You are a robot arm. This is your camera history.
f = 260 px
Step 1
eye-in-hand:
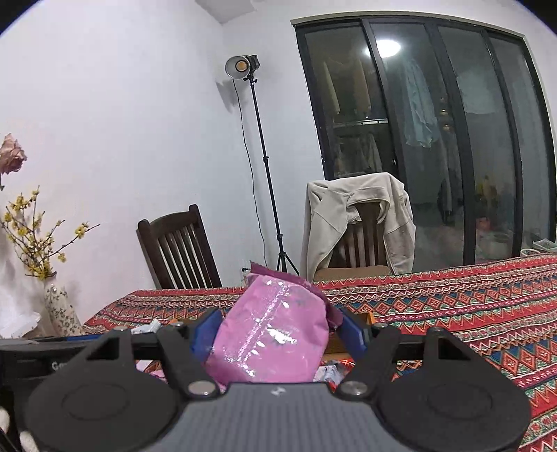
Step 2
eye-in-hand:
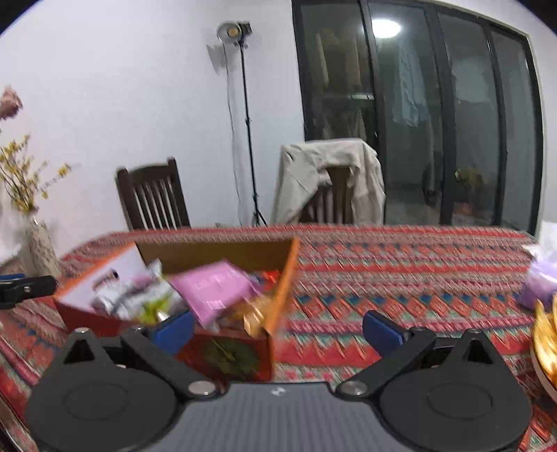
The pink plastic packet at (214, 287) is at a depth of 0.27 metres.
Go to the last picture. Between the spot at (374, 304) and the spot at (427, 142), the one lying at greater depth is the spot at (427, 142).
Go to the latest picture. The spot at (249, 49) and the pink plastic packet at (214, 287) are 1.94 metres apart.
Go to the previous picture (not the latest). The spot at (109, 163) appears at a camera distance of 0.72 metres.
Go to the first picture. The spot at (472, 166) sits 1.52 metres from the camera.
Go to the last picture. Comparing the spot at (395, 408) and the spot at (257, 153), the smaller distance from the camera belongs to the spot at (395, 408).
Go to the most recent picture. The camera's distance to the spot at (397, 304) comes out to 0.33 metres.
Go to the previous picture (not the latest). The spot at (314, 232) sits 1.24 metres from the camera.
